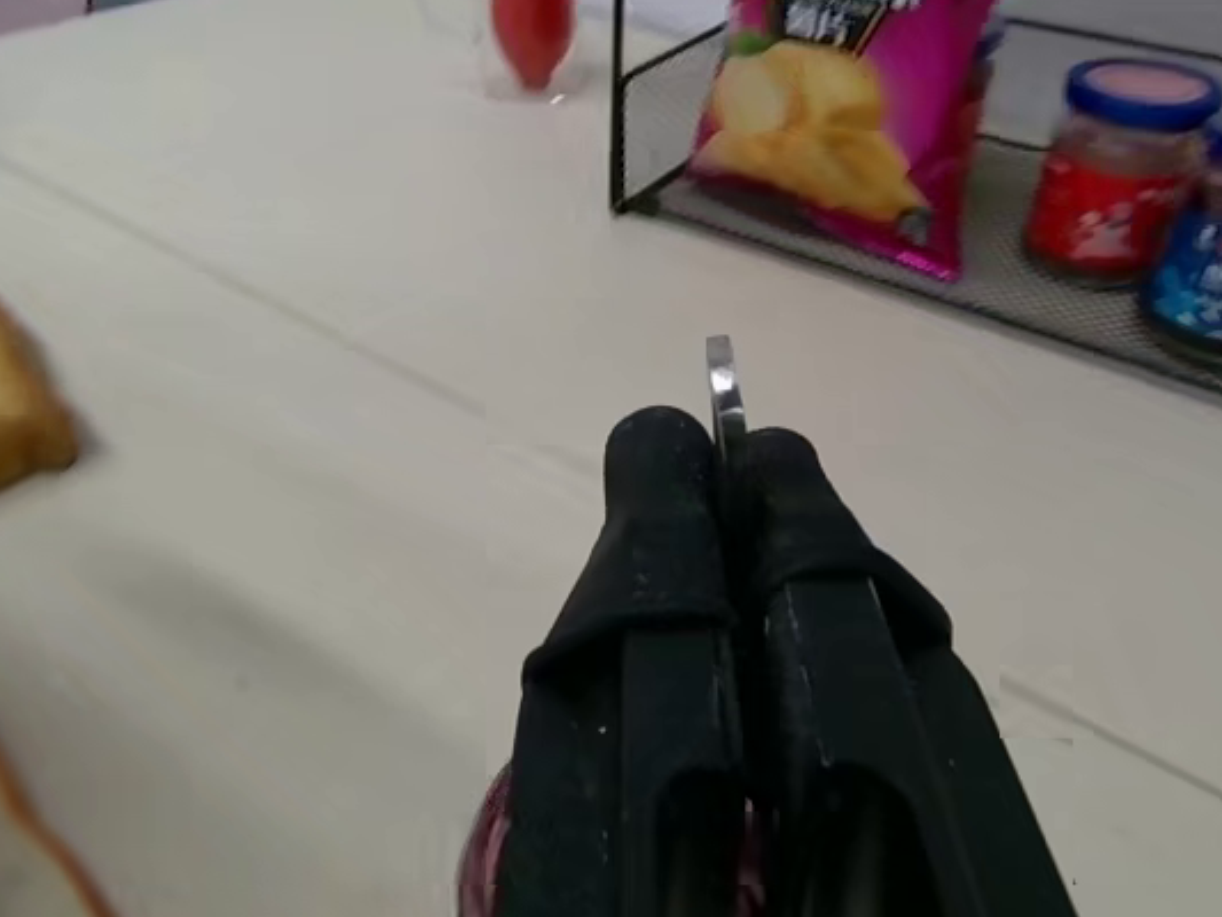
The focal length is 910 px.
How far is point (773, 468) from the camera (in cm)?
8.7
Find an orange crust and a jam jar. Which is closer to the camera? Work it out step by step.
Orange crust: at (24, 819), depth ≈ 19.2 cm
Jam jar: at (1124, 161), depth ≈ 34.8 cm
Depths: 19.2 < 34.8
Closer: orange crust
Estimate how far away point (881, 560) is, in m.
0.073
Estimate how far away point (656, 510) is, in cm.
7.8
